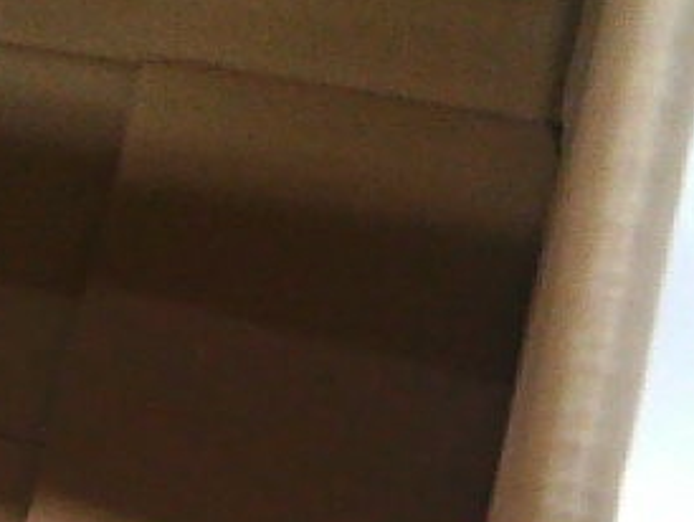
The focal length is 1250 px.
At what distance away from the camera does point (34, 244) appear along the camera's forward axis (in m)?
0.382

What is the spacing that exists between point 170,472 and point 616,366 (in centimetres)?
24.7

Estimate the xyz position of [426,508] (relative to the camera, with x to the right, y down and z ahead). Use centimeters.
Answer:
(2.2, 6.9, 35.2)

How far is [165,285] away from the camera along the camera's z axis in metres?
0.374

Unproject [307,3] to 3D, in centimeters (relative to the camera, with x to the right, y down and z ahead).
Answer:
(-1.1, -6.8, 33.4)

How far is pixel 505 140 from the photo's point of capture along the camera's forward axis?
14.30 inches

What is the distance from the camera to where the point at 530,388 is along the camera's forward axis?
0.136m

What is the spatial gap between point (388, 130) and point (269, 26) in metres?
0.048

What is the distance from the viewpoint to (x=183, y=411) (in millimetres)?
366

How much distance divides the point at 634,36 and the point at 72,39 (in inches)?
10.92

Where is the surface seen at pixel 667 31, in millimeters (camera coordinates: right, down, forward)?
(33, -24, 135)

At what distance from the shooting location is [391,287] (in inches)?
14.34

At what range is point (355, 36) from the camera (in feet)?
1.136

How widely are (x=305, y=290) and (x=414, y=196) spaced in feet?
0.136

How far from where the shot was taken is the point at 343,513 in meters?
0.355

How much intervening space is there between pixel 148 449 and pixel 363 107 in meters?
0.120

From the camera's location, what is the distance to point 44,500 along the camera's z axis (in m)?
0.362
